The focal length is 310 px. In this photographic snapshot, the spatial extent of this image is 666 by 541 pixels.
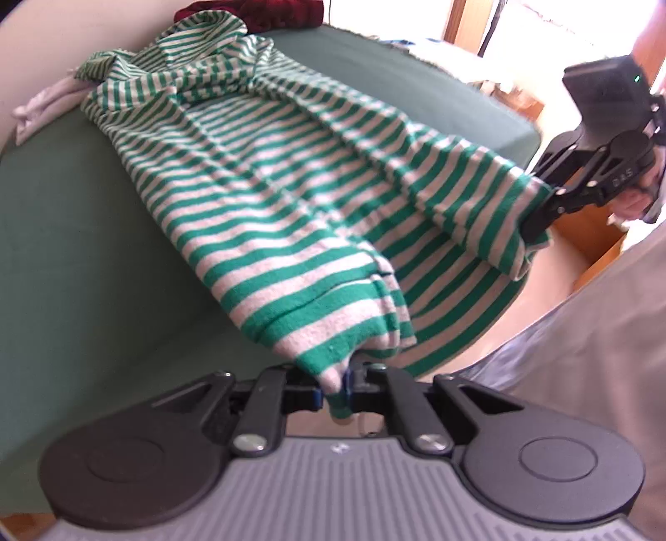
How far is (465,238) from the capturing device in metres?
0.217

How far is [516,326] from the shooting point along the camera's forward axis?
1158 millimetres

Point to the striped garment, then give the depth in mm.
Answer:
(291, 217), 203 mm

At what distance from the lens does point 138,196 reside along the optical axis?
0.745ft

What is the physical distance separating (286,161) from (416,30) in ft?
4.418

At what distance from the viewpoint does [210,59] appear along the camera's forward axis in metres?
0.377

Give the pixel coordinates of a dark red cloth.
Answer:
(249,15)

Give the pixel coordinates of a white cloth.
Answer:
(45, 108)

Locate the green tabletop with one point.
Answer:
(83,249)

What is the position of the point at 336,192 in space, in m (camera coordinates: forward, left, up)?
(0.241, 0.005, 0.068)

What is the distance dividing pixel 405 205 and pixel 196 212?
0.159 metres

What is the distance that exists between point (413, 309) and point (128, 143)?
323 mm

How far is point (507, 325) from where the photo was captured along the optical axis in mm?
1154

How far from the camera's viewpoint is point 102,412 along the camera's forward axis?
0.144 m

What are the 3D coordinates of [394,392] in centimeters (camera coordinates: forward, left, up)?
(8.3, -1.5, -3.2)

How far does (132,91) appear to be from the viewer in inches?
12.11

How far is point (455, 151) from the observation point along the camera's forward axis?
23.5 cm

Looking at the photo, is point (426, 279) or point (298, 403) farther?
point (426, 279)

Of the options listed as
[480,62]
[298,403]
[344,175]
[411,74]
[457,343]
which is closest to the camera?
[298,403]

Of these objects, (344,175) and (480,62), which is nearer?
(344,175)

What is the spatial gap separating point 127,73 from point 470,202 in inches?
21.13
